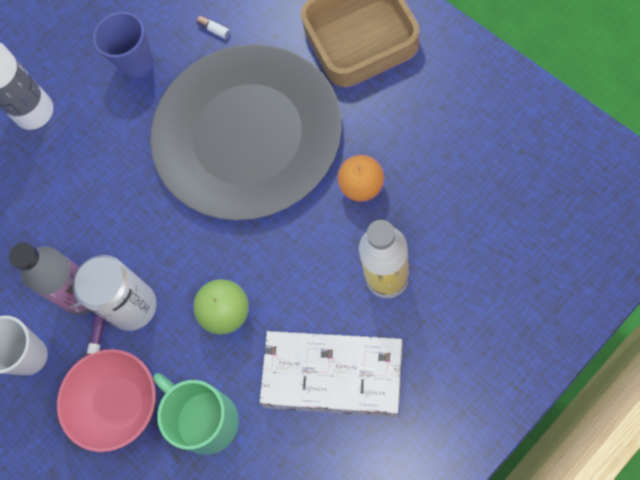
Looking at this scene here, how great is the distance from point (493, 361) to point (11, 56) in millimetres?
728

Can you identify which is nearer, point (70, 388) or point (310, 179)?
point (70, 388)

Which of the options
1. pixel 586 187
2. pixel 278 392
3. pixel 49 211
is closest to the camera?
pixel 278 392

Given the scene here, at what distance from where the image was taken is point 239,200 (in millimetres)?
1110

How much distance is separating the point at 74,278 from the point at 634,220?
69.1cm

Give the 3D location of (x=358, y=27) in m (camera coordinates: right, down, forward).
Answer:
(0.055, -0.301, 1.184)

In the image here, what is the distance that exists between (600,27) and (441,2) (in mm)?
918

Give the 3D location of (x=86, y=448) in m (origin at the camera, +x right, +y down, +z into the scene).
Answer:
(-0.278, 0.248, 0.994)

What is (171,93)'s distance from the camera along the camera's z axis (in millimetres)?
1169

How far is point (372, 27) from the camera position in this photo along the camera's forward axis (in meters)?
1.18

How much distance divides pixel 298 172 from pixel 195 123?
169 millimetres

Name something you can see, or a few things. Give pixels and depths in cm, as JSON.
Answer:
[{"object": "box", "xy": [332, 374], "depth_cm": 99.0}, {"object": "bowl", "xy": [106, 400], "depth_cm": 105.0}]

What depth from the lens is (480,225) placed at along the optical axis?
1071mm

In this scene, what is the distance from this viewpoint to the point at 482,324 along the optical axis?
40.54 inches

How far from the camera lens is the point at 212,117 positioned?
3.817 ft

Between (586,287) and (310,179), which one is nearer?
(586,287)

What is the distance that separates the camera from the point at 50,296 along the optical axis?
100.6 cm

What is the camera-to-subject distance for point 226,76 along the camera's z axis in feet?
3.86
